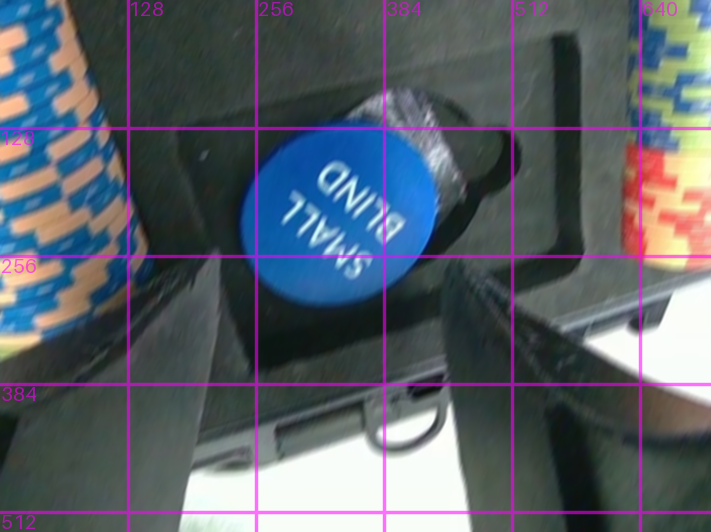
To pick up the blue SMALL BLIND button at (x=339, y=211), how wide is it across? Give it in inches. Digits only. 1.9
